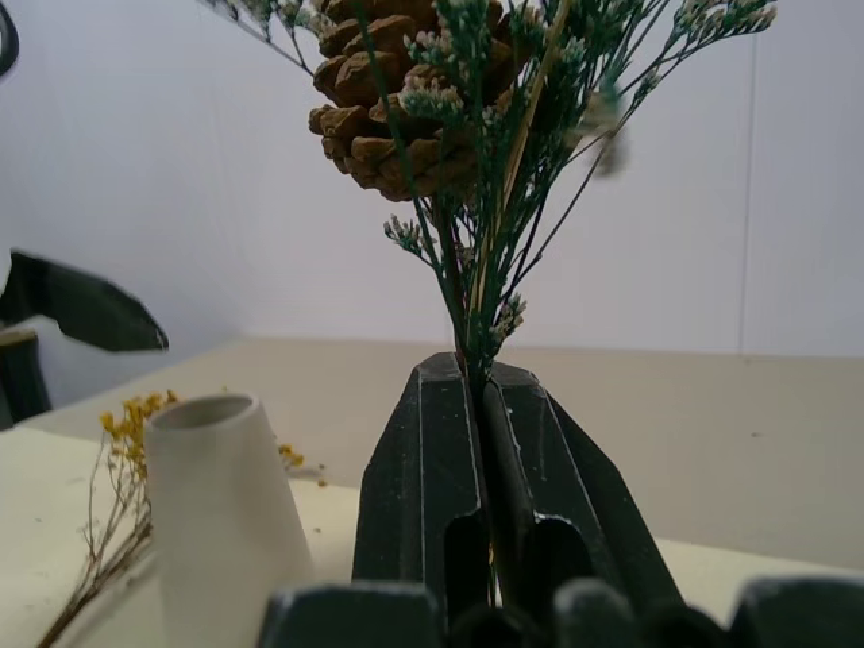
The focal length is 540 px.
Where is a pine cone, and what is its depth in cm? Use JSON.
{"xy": [353, 127], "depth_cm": 9.7}
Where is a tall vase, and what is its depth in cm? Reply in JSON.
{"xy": [230, 539], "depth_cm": 25.4}
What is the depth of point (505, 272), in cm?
8.8
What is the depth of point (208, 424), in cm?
28.2
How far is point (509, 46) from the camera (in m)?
0.083
